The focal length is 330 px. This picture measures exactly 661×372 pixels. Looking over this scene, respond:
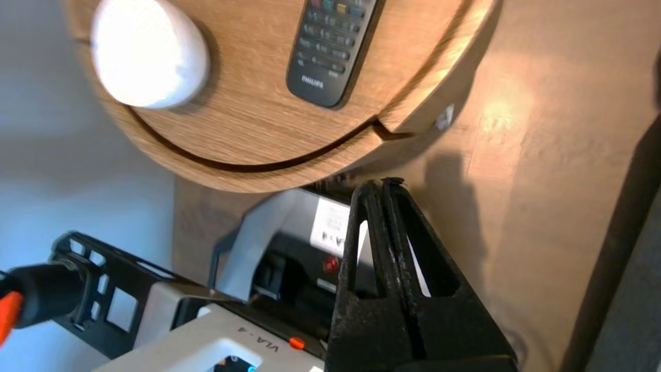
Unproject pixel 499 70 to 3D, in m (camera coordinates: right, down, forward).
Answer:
(0.329, -0.232, 0.656)

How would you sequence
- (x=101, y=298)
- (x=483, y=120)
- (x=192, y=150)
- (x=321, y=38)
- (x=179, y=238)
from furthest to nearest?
(x=179, y=238), (x=483, y=120), (x=101, y=298), (x=192, y=150), (x=321, y=38)

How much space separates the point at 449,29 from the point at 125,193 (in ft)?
3.252

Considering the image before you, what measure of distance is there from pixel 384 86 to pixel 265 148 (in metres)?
0.111

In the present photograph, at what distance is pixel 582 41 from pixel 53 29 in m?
1.012

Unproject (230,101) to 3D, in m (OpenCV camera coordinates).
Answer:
(-0.087, -0.073, 0.282)

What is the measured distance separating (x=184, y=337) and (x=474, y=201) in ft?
1.916

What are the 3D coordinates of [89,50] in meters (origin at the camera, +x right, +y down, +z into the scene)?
(-0.238, -0.133, 0.322)

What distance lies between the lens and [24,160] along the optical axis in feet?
2.273

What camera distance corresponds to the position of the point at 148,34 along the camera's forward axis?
24.2 centimetres

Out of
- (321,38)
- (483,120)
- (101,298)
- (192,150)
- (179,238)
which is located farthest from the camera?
(179,238)

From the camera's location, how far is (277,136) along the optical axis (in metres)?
0.270

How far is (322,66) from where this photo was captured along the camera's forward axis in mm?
224

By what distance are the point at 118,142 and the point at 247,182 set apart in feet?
2.518

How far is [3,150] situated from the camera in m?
0.656

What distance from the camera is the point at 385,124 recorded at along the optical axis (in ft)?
0.755

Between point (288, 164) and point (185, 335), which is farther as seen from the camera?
point (185, 335)

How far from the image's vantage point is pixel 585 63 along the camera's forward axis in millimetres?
597

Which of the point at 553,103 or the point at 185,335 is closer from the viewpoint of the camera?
the point at 185,335

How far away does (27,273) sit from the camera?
0.446 metres

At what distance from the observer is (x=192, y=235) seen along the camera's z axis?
1.085 m

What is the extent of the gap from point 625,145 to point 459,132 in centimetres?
27.9
